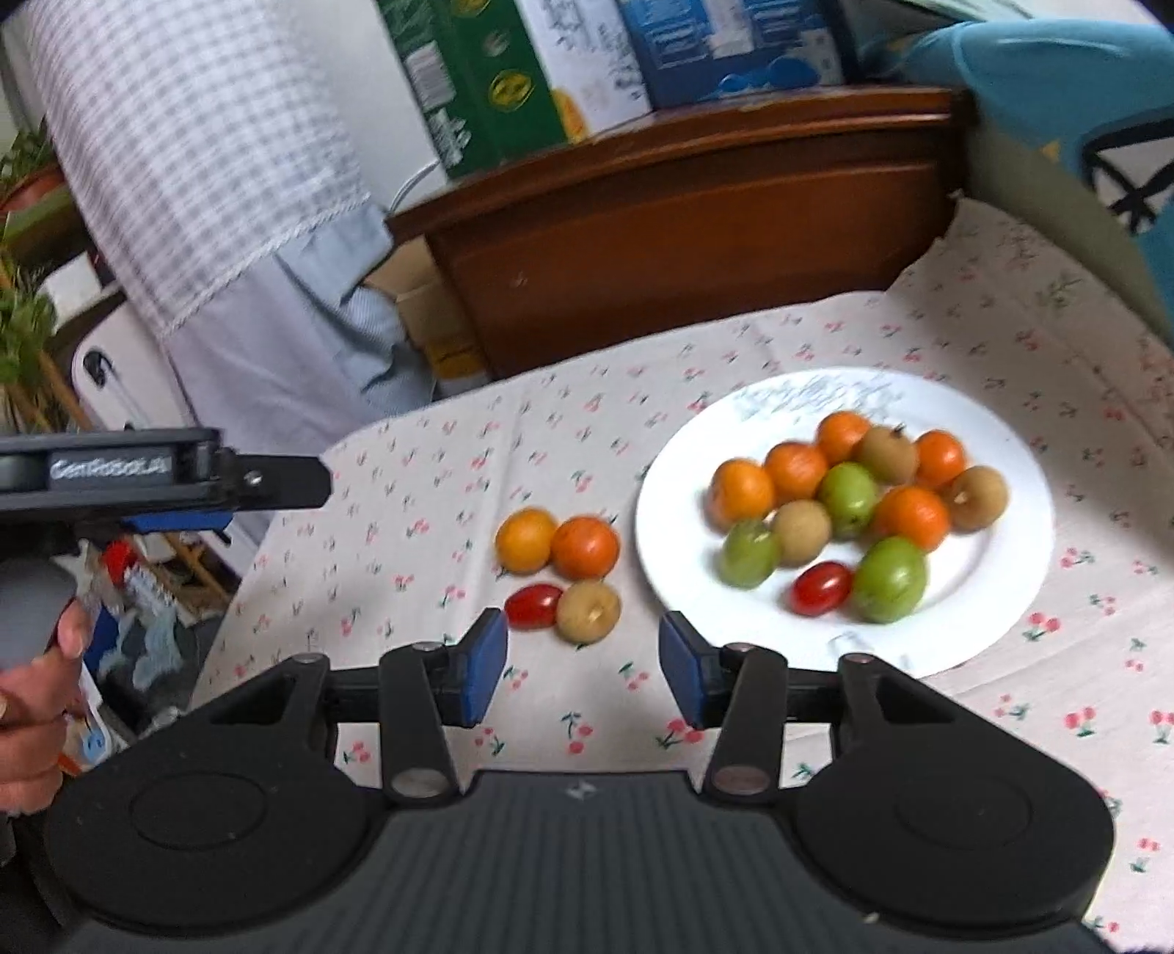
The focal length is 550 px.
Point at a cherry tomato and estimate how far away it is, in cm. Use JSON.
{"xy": [534, 604], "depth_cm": 25.0}
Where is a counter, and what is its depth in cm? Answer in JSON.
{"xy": [412, 470], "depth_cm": 40.3}
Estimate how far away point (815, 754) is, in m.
0.165
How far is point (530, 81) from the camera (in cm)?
31.8
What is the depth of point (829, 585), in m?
0.196
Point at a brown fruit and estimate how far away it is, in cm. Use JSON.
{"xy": [589, 611], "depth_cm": 22.8}
